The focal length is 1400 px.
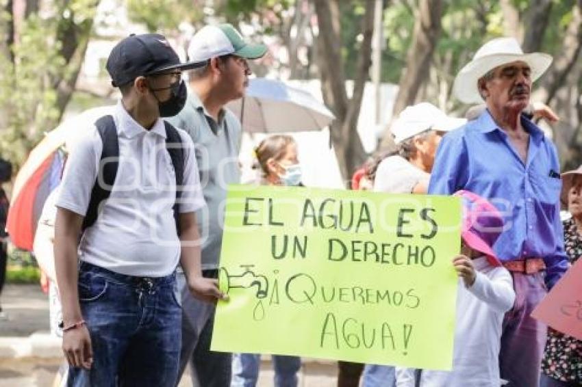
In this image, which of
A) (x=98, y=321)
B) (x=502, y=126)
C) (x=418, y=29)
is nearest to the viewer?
(x=98, y=321)

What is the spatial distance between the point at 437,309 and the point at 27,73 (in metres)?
15.7

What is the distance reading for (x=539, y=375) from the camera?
18.4ft

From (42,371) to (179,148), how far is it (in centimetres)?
487

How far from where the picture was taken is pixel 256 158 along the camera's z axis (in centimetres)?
866

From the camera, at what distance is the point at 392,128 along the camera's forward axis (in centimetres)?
696

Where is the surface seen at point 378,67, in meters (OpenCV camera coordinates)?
(2.02, -2.93, 32.47)

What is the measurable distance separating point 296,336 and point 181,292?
88cm

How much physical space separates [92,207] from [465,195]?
1.49 meters

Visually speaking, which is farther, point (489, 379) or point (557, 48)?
point (557, 48)

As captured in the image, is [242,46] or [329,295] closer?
[329,295]

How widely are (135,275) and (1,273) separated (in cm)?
852

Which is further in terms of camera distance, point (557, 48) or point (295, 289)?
point (557, 48)

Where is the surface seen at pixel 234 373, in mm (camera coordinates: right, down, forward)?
(-318, 1017, 7891)

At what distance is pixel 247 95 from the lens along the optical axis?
10.6 metres

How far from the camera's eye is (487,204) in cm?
514

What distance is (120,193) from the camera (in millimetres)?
4441

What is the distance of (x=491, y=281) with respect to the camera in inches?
196

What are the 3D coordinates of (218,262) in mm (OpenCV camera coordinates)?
(-291, 278, 5598)

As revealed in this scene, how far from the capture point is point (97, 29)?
75.9ft

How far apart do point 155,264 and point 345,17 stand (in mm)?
31830

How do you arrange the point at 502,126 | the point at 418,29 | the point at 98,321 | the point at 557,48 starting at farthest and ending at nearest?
1. the point at 557,48
2. the point at 418,29
3. the point at 502,126
4. the point at 98,321

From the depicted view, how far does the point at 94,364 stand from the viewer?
437cm
